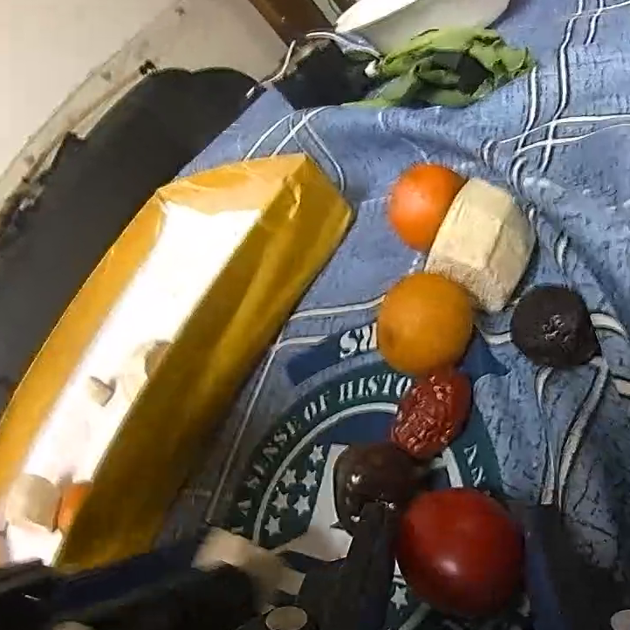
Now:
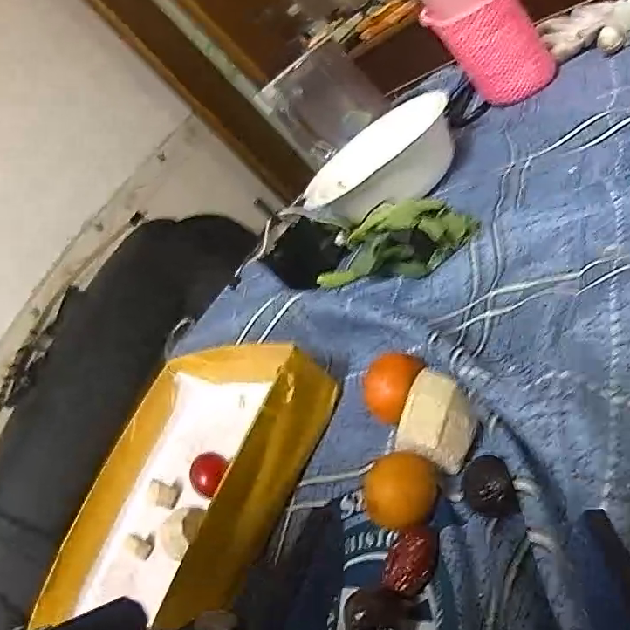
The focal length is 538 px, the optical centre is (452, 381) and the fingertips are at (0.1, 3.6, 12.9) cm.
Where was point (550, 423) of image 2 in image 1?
out of view
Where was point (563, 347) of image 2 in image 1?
out of view
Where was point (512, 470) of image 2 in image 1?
[592, 302]
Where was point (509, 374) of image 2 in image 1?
[584, 196]
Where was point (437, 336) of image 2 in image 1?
[493, 145]
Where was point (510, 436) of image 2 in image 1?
[587, 264]
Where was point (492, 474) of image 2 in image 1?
[559, 307]
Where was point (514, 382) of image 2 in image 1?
[593, 203]
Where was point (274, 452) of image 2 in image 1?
[266, 276]
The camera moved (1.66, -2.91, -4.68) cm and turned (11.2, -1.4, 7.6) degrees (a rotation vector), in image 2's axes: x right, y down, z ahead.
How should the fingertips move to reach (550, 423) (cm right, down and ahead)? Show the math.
Same point in image 1: out of view, so can't triangulate
Depth: about 18.1 cm
Right of the camera = (x - centre x) * depth / focal length = (550 - 452) * 18.1 / 538 = 3.3 cm
Down from the camera = (y - centre y) * depth / focal length = (423 - 381) * 18.1 / 538 = 1.4 cm
Offset = (right, down, depth) - fingertips = (3.3, 1.4, 18.1) - (0.1, 3.6, 12.9) = (3.2, -2.2, 5.2) cm
Is that point where the fingertips would close? no
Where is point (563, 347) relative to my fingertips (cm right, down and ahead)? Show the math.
Same point in image 1: out of view, so can't triangulate
Depth: about 21.5 cm
Right of the camera = (x - centre x) * depth / focal length = (563 - 452) * 21.5 / 538 = 4.4 cm
Down from the camera = (y - centre y) * depth / focal length = (347 - 381) * 21.5 / 538 = -1.4 cm
Offset = (right, down, depth) - fingertips = (4.4, -1.4, 21.5) - (0.1, 3.6, 12.9) = (4.3, -5.0, 8.6) cm
Is that point where the fingertips would close? no
